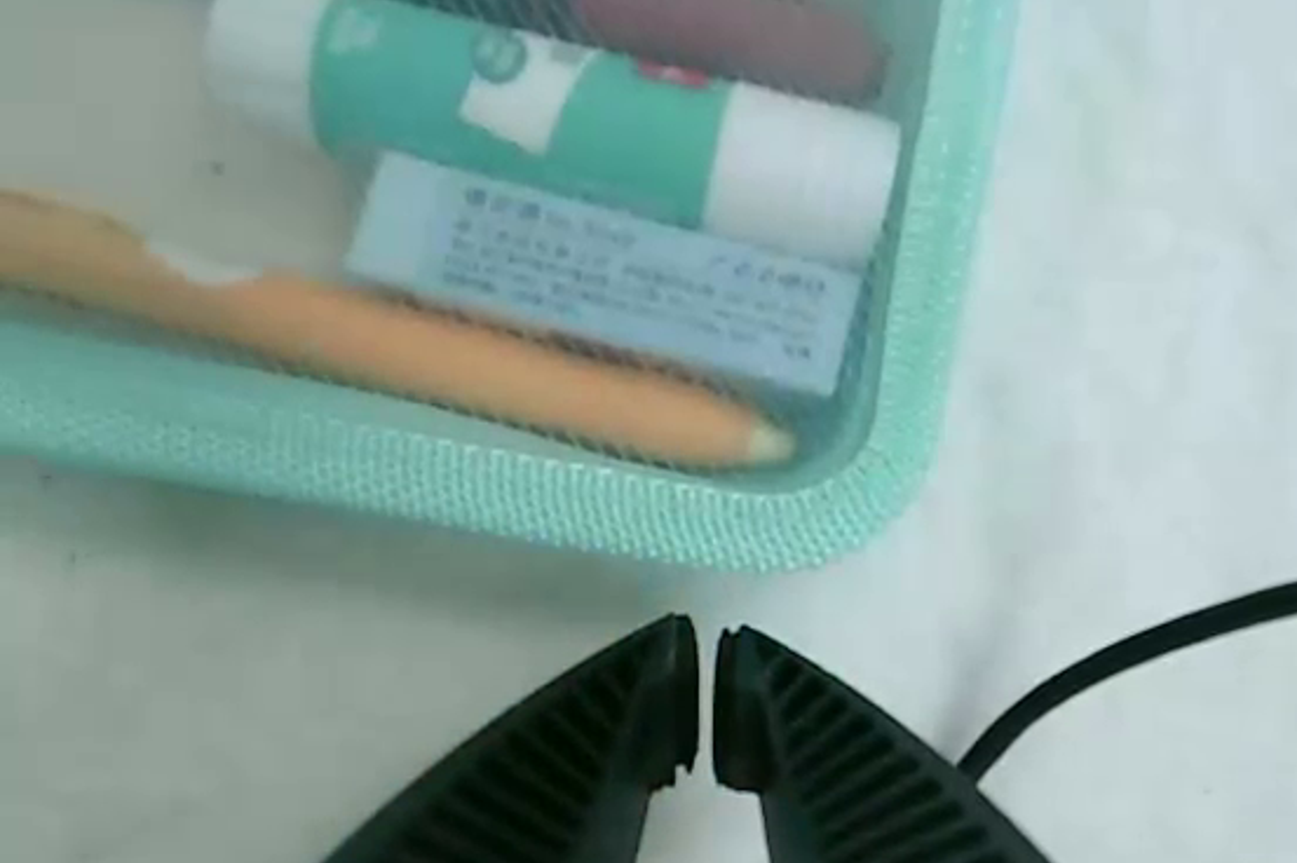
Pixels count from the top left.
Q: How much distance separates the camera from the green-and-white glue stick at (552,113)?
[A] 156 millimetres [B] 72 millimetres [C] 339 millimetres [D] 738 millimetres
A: A
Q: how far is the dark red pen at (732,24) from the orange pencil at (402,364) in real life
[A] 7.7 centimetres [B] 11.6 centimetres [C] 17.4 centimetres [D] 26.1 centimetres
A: A
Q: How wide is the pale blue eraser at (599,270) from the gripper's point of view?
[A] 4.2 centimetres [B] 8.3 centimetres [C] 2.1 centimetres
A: C
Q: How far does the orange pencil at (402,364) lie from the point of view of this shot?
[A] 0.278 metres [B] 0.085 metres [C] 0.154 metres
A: C
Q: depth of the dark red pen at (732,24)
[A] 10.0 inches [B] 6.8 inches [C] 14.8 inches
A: B
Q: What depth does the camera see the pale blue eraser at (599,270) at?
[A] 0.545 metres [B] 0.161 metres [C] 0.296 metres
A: B
